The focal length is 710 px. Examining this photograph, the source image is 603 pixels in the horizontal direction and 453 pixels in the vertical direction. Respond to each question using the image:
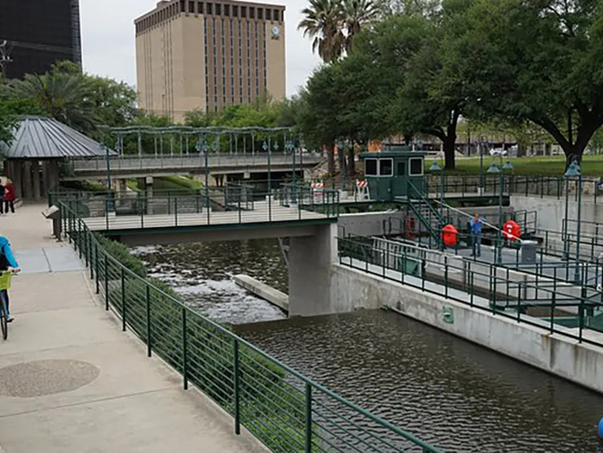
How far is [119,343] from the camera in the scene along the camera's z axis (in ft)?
36.6

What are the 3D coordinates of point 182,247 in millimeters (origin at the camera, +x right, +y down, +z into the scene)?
(-8477, 1522, 51055)

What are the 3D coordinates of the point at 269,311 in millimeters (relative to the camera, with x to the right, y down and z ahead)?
(-1395, 3728, 31199)

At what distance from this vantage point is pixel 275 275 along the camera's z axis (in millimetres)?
40312

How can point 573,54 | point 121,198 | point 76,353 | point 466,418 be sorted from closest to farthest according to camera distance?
point 76,353, point 466,418, point 121,198, point 573,54

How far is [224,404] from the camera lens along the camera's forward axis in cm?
900

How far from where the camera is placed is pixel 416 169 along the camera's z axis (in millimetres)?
35846

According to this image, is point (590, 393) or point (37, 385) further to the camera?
point (590, 393)

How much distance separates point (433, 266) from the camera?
1083 inches

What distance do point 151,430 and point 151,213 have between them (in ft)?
72.0

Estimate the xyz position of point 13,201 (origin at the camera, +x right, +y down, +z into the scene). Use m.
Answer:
(-13.06, -1.11, 32.50)

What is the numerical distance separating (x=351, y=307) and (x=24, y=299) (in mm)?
14077

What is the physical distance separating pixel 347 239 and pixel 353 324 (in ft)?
21.5

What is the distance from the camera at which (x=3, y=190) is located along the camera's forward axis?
31.7 meters

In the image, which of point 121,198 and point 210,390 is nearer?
point 210,390

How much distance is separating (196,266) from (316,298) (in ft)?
50.5

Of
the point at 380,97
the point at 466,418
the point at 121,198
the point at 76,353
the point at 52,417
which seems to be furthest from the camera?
the point at 380,97

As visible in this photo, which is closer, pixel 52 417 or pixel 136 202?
pixel 52 417

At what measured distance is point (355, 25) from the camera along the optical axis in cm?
6505

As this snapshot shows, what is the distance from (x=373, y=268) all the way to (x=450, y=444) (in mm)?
13197

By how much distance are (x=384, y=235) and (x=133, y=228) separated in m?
12.9

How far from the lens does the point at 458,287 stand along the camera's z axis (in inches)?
984

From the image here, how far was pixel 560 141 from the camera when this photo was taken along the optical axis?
47.2 meters
